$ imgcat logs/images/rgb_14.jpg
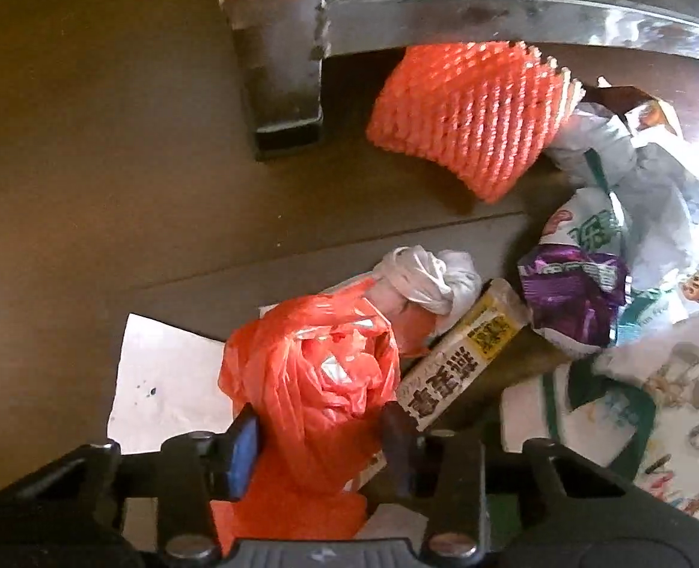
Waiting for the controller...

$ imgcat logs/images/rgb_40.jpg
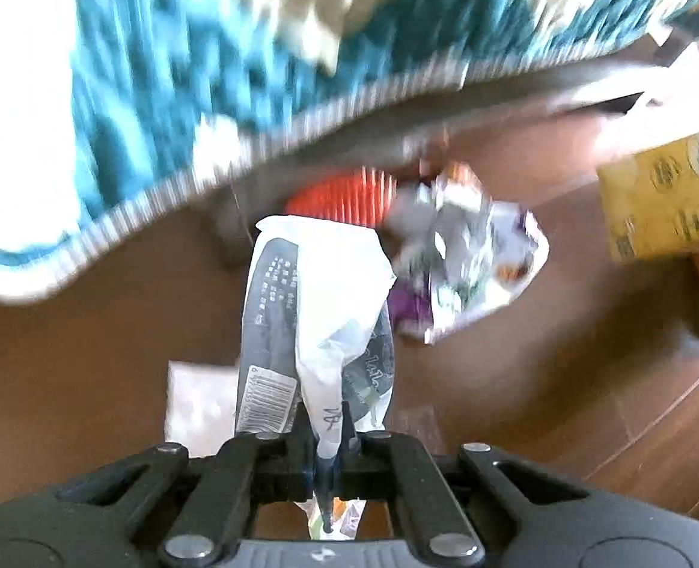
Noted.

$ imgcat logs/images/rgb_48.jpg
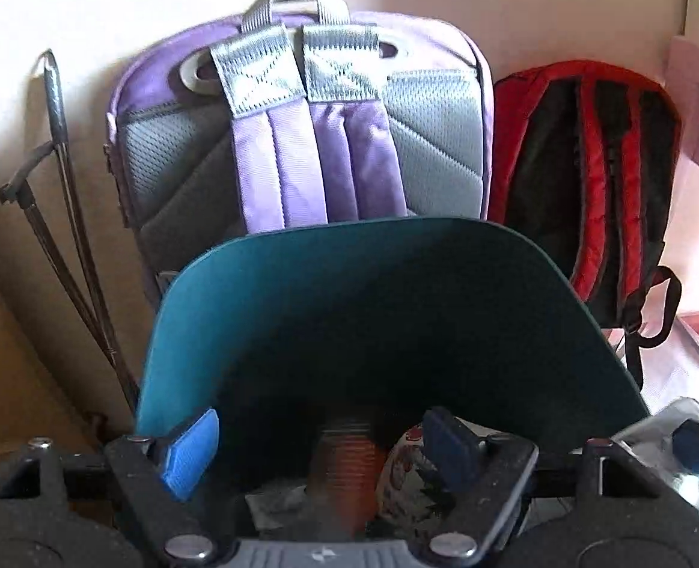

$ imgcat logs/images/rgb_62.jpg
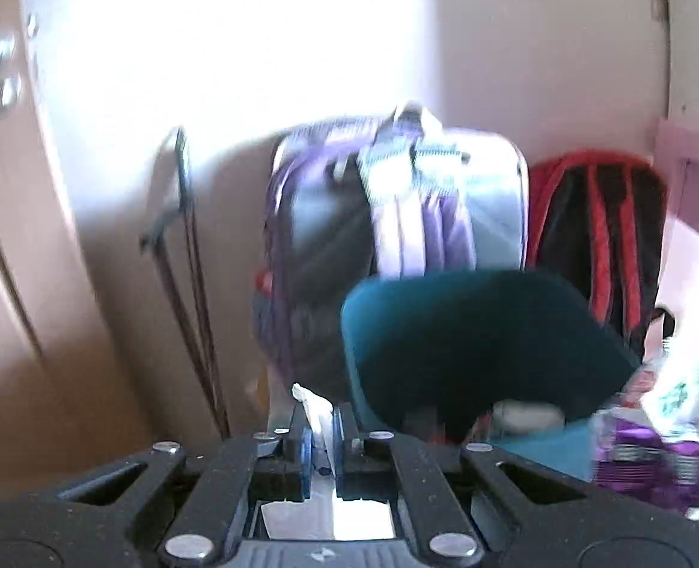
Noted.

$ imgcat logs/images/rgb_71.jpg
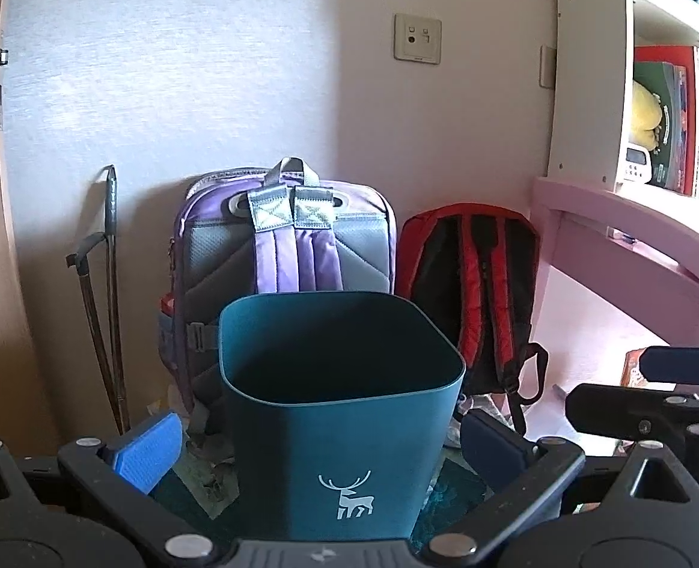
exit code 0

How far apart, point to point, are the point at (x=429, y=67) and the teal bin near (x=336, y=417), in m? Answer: 0.613 meters.
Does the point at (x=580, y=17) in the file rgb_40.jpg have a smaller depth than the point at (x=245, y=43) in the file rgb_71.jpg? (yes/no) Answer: Yes.
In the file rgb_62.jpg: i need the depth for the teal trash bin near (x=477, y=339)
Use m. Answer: 0.467 meters.
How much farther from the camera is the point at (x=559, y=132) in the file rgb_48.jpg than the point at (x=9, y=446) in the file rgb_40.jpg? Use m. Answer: 0.089 meters.
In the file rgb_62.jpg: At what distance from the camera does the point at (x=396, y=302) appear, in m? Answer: 0.437 meters.
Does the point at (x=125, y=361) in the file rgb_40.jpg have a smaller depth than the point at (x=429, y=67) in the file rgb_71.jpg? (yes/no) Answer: Yes.
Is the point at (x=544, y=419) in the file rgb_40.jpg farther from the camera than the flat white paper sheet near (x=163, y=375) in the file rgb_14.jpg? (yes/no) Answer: Yes.
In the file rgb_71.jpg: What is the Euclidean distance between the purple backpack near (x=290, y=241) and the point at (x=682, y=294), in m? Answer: 0.521 meters.
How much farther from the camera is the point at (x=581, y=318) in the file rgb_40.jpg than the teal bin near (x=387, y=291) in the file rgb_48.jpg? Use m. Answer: 0.105 meters.
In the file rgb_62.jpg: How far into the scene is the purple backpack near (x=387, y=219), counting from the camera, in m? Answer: 0.432 meters.
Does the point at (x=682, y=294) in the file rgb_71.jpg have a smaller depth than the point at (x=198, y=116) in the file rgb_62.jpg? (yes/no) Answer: Yes.
